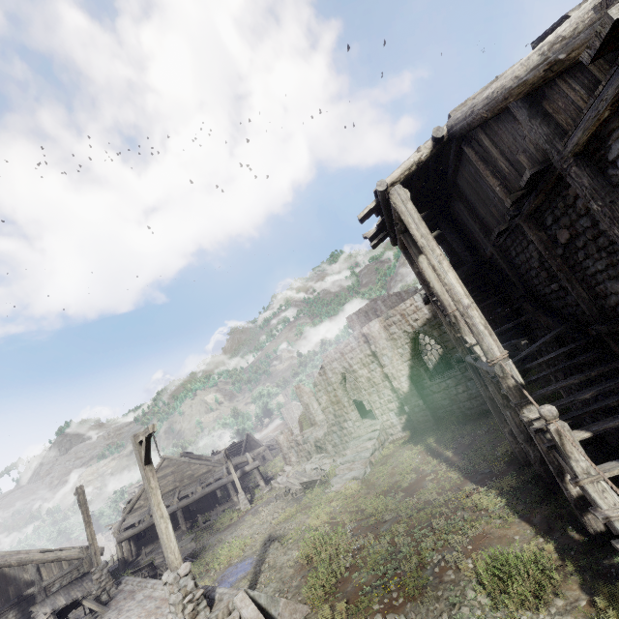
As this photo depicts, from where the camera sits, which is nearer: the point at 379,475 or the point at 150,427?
the point at 150,427

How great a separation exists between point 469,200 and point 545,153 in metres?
4.31

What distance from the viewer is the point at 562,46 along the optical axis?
12.8ft

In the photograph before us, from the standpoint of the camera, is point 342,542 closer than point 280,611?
No

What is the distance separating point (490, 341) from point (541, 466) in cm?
441

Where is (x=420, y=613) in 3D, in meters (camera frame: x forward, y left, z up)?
(6.65, -2.38, -6.54)

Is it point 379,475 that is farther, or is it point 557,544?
point 379,475

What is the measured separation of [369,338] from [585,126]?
17.2m

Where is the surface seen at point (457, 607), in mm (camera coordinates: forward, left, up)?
(6320, -3032, -6093)

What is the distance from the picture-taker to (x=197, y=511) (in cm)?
2691

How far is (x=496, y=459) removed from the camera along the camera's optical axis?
12.1m

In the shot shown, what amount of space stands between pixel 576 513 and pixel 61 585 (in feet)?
88.8

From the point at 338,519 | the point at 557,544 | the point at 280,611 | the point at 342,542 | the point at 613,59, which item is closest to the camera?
the point at 613,59

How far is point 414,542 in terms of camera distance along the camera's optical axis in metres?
9.13

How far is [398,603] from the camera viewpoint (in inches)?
285

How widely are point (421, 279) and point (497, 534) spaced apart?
817 cm

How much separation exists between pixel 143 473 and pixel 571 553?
33.1ft

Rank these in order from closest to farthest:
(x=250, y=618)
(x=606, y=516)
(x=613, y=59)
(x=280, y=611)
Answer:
(x=613, y=59) → (x=606, y=516) → (x=250, y=618) → (x=280, y=611)

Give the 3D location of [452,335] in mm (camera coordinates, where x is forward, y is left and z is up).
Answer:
(11617, -5355, -962)

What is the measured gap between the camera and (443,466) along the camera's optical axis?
14.2 m

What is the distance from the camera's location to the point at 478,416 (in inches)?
662

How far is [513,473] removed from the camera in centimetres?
1023

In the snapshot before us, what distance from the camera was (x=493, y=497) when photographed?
9.26m
